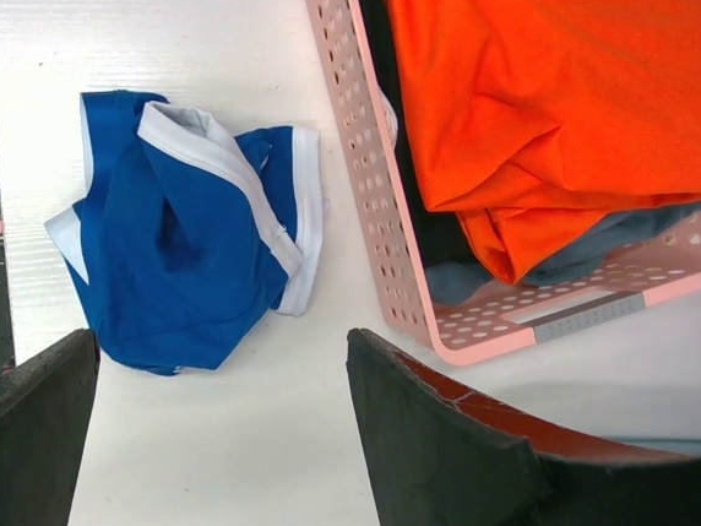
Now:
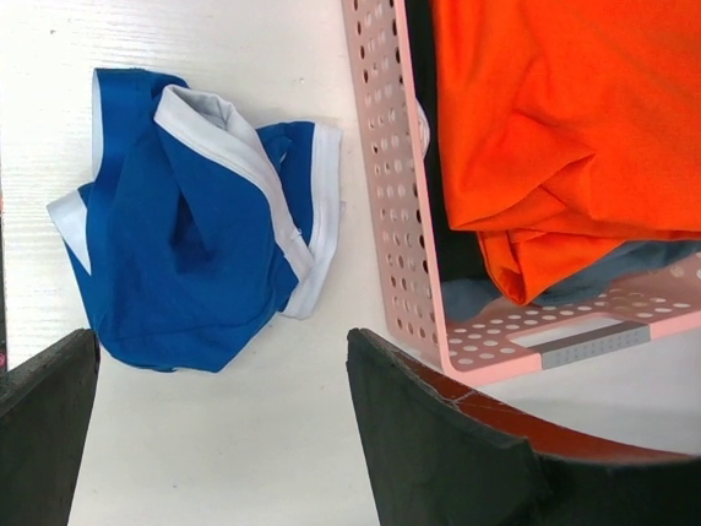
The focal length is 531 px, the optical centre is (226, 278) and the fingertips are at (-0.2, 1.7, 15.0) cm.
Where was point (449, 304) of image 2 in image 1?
[438, 287]
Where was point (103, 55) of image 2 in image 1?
[89, 81]
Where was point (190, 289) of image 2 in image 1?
[180, 289]
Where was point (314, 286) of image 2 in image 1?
[305, 281]
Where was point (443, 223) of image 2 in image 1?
[419, 206]
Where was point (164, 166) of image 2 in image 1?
[148, 175]
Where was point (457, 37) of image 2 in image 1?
[413, 29]
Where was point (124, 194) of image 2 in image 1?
[113, 204]
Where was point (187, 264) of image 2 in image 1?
[175, 264]
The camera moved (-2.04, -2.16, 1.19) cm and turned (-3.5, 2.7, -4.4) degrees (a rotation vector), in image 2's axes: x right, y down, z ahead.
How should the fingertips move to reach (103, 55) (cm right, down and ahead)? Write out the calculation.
Match in image 1: (89, 81)
Lens distortion: small
With the camera's turn undone = (89, 81) rotated by (3.5, -2.7, 4.4) degrees = (76, 29)
Disparity in x = 76 - 103 = -27 px
Pixels from centre = 76 - 226 = -150 px
Depth = (focal length × move right - pixels from centre × move ahead) / disparity = (531 × (-2.04) - (-150) × 1.19) / (-27) = (-1083.24 - (-178.5)) / (-27) = -904.74 / (-27) = 33.5 cm
Right of the camera = (x - centre x) × depth / focal length = (103 - 226) × 33.5 / 531 = -7.8 cm
Down from the camera = (y - centre y) × depth / focal length = (55 - 278) × 33.5 / 531 = -14.1 cm
From the fingertips = (right, down, depth) - fingertips = (-7.8, -14.1, 33.5) - (-0.2, 1.7, 15.0) = (-7.6, -15.8, 18.5) cm
If I closed now, would that point be between the fingertips? no
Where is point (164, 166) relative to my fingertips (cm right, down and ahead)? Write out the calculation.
Match in image 1: (148, 175)
Lens distortion: small
With the camera's turn undone = (148, 175) rotated by (3.5, -2.7, 4.4) degrees = (131, 133)
Disparity in x = 131 - 164 = -33 px
Pixels from centre = 131 - 226 = -95 px
Depth = (focal length × move right - pixels from centre × move ahead) / disparity = (531 × (-2.04) - (-95) × 1.19) / (-33) = (-1083.24 - (-113.05)) / (-33) = -970.19 / (-33) = 29.4 cm
Right of the camera = (x - centre x) × depth / focal length = (164 - 226) × 29.4 / 531 = -3.4 cm
Down from the camera = (y - centre y) × depth / focal length = (166 - 278) × 29.4 / 531 = -6.2 cm
From the fingertips = (right, down, depth) - fingertips = (-3.4, -6.2, 29.4) - (-0.2, 1.7, 15.0) = (-3.2, -7.9, 14.4) cm
If I closed now, would that point be between the fingertips? no
